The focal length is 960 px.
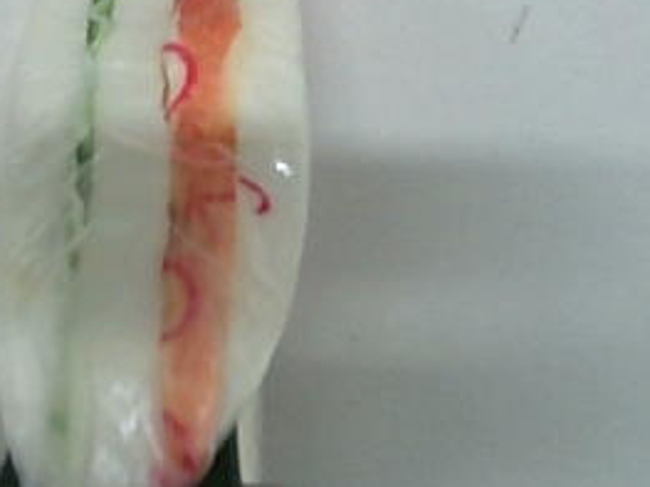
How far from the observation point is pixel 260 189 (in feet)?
0.460

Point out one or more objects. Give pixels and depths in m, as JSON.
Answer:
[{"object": "sandwich", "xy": [154, 199], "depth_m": 0.135}]

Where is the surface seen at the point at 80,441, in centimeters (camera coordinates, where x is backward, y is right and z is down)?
(-12.7, -3.3, 2.6)

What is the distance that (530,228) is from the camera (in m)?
0.246

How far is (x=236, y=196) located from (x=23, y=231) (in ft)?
0.102

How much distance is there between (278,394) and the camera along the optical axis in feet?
0.789

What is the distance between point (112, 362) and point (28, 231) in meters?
0.023

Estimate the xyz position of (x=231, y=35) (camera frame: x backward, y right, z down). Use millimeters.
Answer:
(-148, -15, -33)

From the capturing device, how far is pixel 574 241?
0.819 ft

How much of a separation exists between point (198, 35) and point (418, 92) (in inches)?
3.71

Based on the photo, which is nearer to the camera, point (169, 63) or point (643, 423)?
point (169, 63)

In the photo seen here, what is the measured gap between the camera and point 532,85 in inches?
9.35

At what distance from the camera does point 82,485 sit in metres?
0.126

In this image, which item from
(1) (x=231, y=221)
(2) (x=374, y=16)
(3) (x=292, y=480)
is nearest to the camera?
(1) (x=231, y=221)

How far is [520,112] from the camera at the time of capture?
238 mm

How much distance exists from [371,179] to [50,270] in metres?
0.113

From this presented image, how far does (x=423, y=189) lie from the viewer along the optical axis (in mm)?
237

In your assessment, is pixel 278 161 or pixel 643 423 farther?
pixel 643 423
